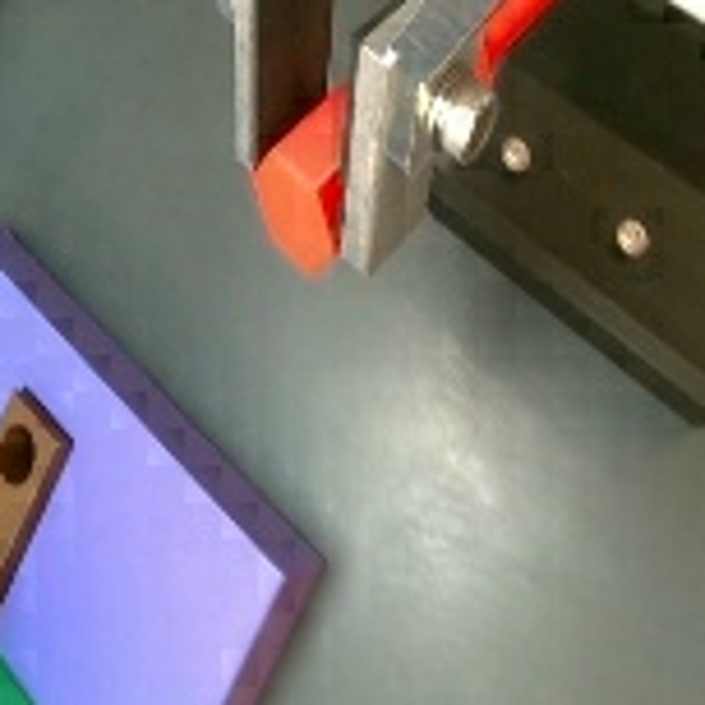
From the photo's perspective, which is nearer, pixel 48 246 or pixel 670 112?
pixel 670 112

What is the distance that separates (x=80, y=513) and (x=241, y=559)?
0.241 feet

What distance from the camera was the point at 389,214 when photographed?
0.141 meters

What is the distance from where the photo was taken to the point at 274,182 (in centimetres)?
15.4

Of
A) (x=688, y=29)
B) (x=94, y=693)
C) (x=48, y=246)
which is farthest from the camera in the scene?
(x=48, y=246)

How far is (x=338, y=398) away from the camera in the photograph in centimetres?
32.1

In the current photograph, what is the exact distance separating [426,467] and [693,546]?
100mm

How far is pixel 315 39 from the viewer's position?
0.151 metres

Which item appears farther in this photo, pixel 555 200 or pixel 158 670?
pixel 555 200

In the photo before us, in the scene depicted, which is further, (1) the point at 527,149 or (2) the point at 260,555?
(1) the point at 527,149

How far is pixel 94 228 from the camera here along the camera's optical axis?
363 mm

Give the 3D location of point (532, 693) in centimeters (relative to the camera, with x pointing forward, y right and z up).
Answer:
(29.0, 6.9, -9.9)

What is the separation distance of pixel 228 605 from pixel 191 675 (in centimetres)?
2.5

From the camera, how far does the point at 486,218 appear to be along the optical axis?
26.1 cm

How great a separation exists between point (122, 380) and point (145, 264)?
6.0 centimetres

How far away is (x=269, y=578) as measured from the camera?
10.43 inches

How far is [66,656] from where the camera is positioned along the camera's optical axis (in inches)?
11.23

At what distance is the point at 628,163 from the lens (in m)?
0.290

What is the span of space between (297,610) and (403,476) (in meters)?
0.061

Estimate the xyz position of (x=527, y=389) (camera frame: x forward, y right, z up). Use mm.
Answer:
(300, 70, -11)

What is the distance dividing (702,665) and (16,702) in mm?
263

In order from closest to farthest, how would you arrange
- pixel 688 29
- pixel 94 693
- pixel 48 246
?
pixel 688 29
pixel 94 693
pixel 48 246

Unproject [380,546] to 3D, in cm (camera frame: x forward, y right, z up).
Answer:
(31.0, 1.1, -6.1)
